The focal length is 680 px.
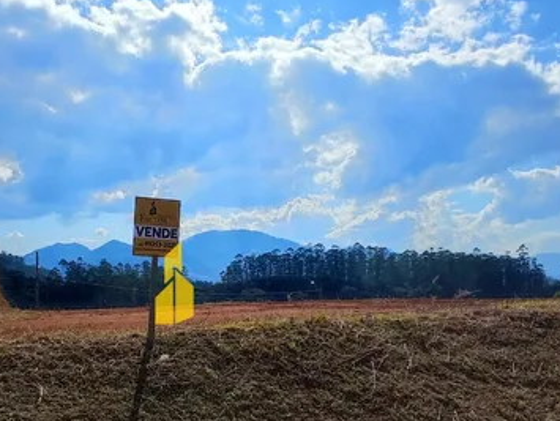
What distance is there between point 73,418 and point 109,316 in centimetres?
550

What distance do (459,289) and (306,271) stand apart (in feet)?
29.9

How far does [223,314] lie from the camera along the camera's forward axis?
8.72 metres

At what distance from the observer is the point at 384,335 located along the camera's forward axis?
6.52m

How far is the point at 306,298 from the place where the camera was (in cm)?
1663

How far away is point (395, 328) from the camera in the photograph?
22.1 feet

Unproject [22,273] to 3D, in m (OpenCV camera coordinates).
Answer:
(-7.77, 1.92, 19.45)

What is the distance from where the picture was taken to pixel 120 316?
9.98 meters

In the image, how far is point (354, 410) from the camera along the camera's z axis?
5.33 metres

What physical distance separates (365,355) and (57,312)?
26.4 ft

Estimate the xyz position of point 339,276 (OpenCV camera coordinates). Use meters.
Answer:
(2.01, 2.45, 24.44)

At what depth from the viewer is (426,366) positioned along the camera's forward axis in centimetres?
612

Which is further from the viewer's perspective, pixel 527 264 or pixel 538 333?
pixel 527 264

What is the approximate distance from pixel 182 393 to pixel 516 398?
2.85m

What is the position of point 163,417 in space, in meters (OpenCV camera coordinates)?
(-0.88, 1.57, 4.90)

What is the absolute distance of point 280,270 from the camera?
28.1 meters

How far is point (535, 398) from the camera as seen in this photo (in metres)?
6.01

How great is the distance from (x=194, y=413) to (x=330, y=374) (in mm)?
1310

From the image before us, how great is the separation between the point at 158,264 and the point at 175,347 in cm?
76
